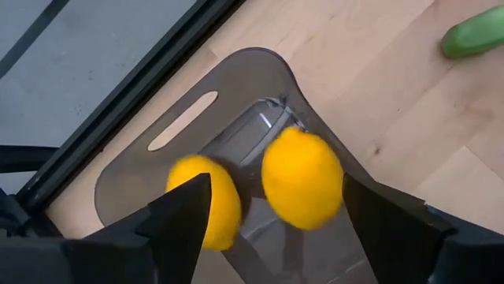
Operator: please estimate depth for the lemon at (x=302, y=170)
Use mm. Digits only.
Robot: 151
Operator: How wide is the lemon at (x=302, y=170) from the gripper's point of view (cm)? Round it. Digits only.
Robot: 6
